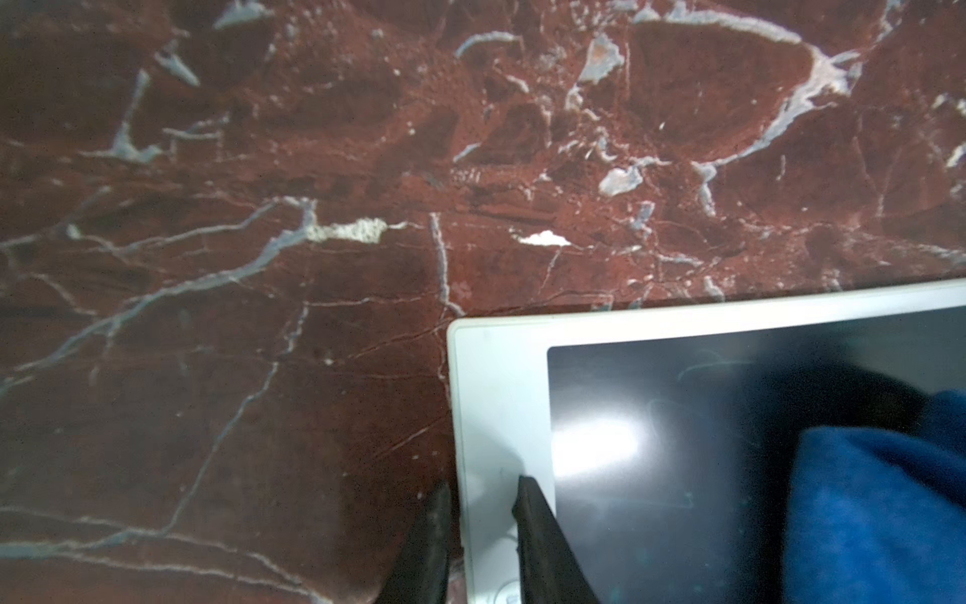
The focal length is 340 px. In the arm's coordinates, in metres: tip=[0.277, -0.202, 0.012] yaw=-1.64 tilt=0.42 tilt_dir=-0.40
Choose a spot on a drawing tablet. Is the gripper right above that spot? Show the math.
Drawing tablet: at (502, 387)
Spot straight below the gripper: (482, 489)
Gap right in the image ≈ 0.006 m
Gap up in the image ≈ 0.027 m
Image right, in the arm's axes = (cos(yaw), sin(yaw)) = (cos(-1.64), sin(-1.64)) = (-0.069, -0.998)
Image up, in the arm's axes = (-sin(yaw), cos(yaw)) = (0.998, -0.069)
Move = gap right * image right + gap up * image up = 0.006 * (-0.069, -0.998) + 0.027 * (0.998, -0.069) = (0.027, -0.008) m
Goal = tip + move = (0.277, -0.202) + (0.027, -0.008) = (0.304, -0.210) m
Distance to move = sqrt(0.027^2 + (-0.008)^2) = 0.028 m
Lined up (within 0.02 m)? 0.028 >= 0.02, so no
